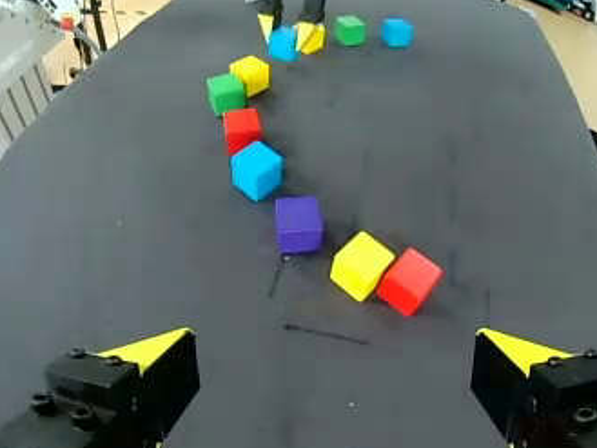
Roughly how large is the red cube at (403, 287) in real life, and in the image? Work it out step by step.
Physical size ~ 4.1 cm
Opposite edges: (390, 305), (426, 257)
Apparent size = sqrt((426 - 390)**2 + (305 - 257)**2) = 60 px
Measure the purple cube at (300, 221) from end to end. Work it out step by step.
Physical size ~ 3.9 cm
Opposite edges: (300, 198), (300, 253)
Apparent size = 253 - 198 = 55 px
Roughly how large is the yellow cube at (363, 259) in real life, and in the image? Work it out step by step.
Physical size ~ 4.2 cm
Opposite edges: (342, 289), (378, 241)
Apparent size = sqrt((378 - 342)**2 + (289 - 241)**2) = 60 px
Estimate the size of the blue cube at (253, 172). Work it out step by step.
Physical size ~ 4.1 cm
Opposite edges: (239, 187), (275, 151)
Apparent size = sqrt((275 - 239)**2 + (187 - 151)**2) = 51 px
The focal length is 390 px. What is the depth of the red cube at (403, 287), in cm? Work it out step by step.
Distance = focal length * physical size / apparent size = 390 * 4.1 / 60 = 26.6 cm
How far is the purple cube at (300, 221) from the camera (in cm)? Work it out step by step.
Distance = focal length * physical size / apparent size = 390 * 3.9 / 55 = 27.7 cm
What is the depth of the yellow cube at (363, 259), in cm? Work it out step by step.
Distance = focal length * physical size / apparent size = 390 * 4.2 / 60 = 27.3 cm
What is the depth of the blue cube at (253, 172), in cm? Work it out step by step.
Distance = focal length * physical size / apparent size = 390 * 4.1 / 51 = 31.4 cm
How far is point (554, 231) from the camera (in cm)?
33.0
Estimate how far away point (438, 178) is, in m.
0.351
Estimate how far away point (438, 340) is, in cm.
25.3
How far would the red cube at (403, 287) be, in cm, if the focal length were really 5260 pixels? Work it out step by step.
Distance = focal length * physical size / apparent size = 5260 * 4.1 / 60 = 359.4 cm
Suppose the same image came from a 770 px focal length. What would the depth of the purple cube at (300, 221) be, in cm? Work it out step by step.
Distance = focal length * physical size / apparent size = 770 * 3.9 / 55 = 54.6 cm
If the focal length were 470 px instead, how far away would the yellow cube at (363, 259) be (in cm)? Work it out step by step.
Distance = focal length * physical size / apparent size = 470 * 4.2 / 60 = 32.9 cm
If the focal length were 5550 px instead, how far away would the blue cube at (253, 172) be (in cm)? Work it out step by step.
Distance = focal length * physical size / apparent size = 5550 * 4.1 / 51 = 446.2 cm
